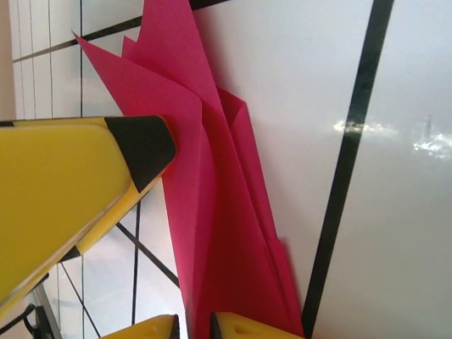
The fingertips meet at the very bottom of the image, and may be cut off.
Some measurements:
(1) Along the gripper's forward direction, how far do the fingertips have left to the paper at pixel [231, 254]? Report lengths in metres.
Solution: 0.013 meters
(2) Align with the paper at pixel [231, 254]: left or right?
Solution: right
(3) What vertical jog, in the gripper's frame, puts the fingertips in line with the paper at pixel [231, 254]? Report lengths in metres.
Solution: 0.016 meters up
